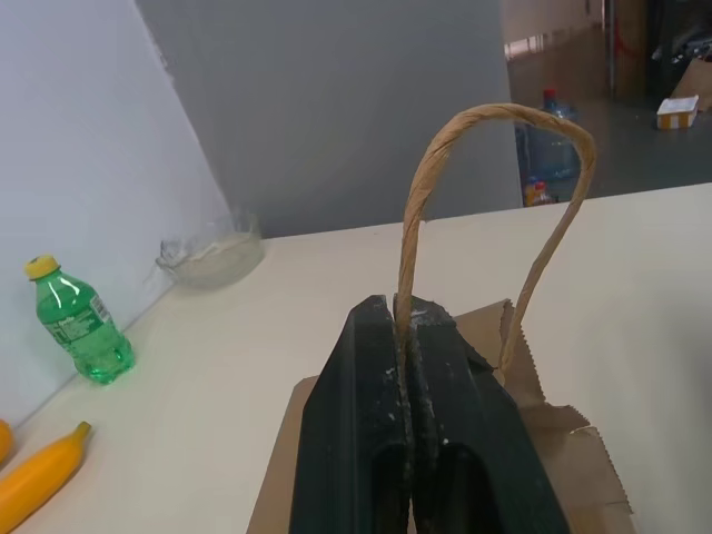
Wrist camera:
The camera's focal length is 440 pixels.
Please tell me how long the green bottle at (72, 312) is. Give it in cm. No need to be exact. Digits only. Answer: 16
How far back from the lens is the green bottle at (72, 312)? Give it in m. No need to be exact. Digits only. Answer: 0.48
